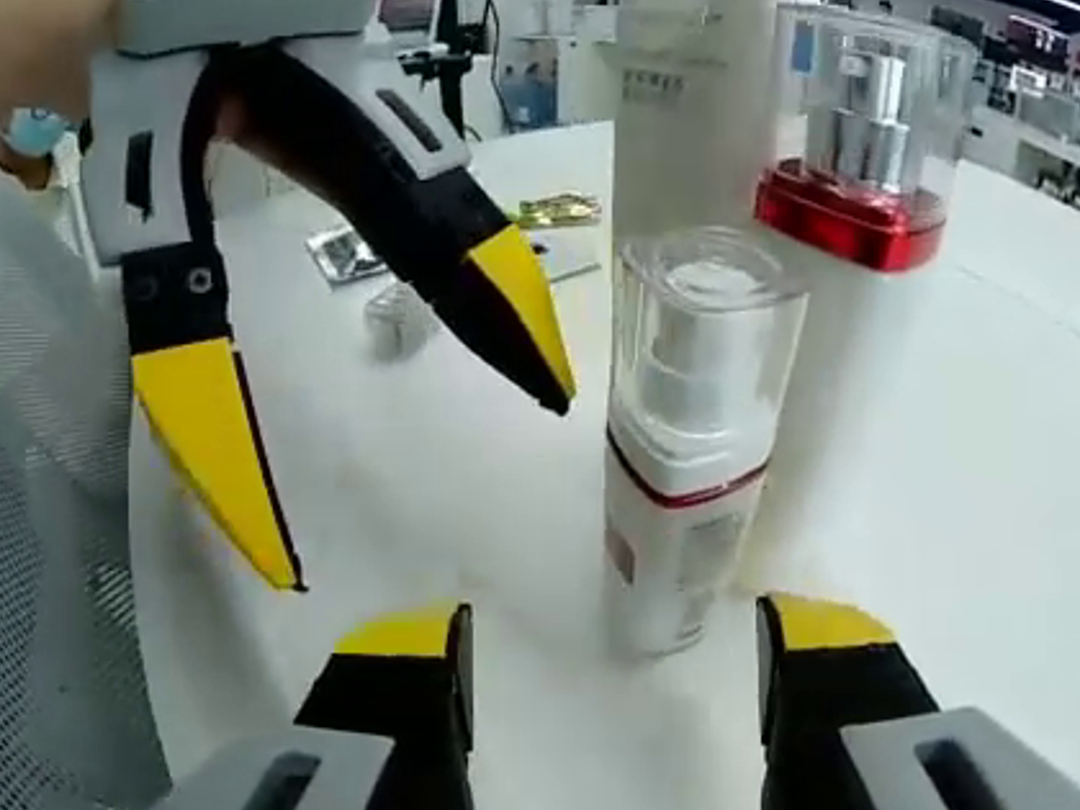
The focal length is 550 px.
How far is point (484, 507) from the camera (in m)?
0.20
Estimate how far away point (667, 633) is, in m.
0.14
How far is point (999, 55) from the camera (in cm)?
338.6
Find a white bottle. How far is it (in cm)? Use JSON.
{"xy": [711, 315], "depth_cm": 8.2}
